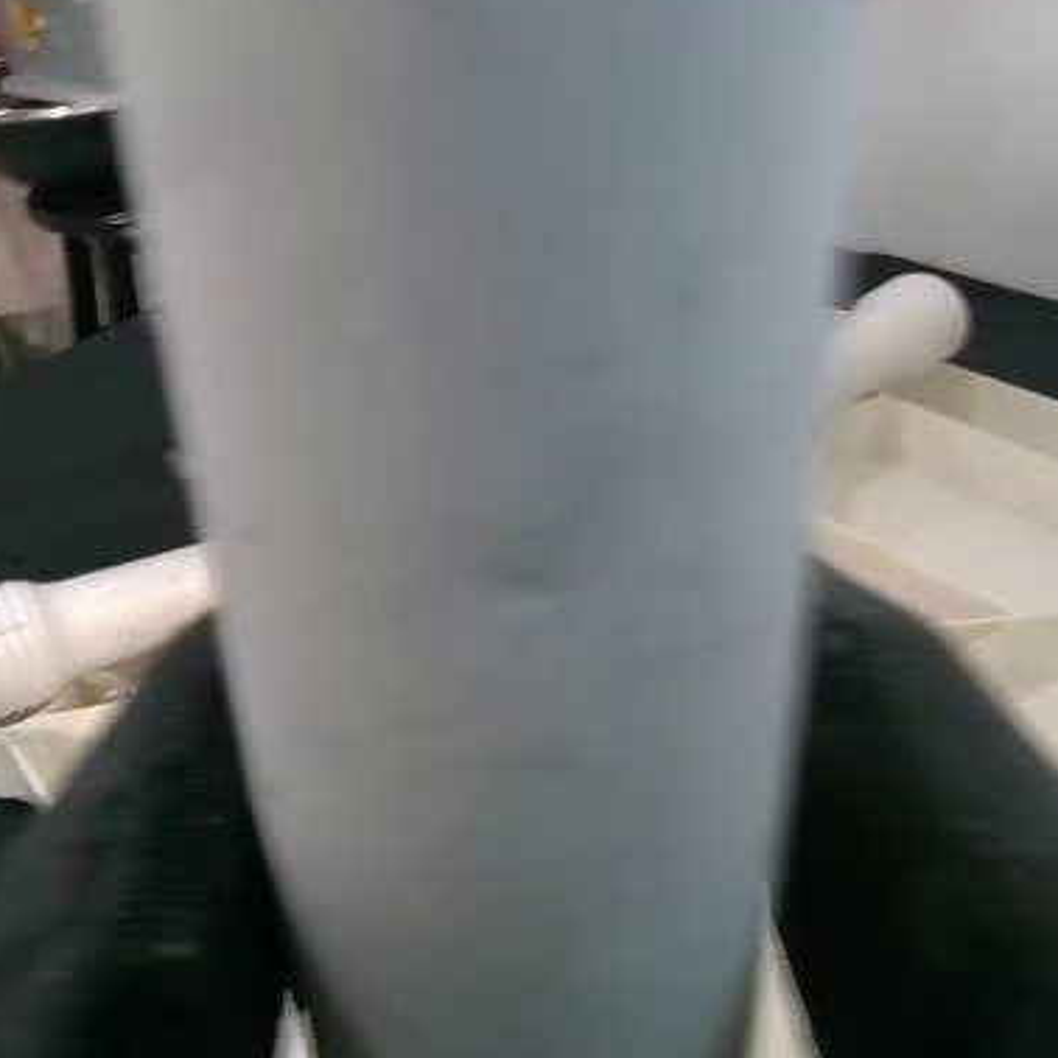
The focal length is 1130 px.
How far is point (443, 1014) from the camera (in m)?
0.062
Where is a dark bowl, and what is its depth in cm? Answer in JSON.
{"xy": [34, 144], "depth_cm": 94.6}
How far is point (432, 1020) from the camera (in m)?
0.062
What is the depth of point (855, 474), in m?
0.522
